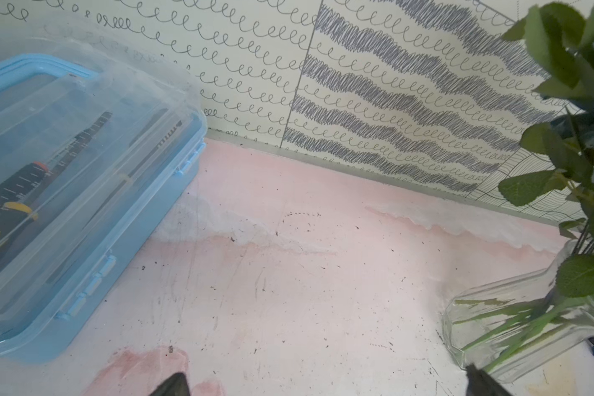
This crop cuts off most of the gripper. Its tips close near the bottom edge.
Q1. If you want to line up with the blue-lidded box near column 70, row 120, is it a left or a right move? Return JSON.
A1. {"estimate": "left"}

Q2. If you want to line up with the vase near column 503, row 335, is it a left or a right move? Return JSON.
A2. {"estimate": "right"}

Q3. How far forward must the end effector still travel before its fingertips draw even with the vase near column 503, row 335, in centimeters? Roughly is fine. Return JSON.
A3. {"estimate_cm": 17}

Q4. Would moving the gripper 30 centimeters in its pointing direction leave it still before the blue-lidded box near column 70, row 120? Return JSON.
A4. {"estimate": false}

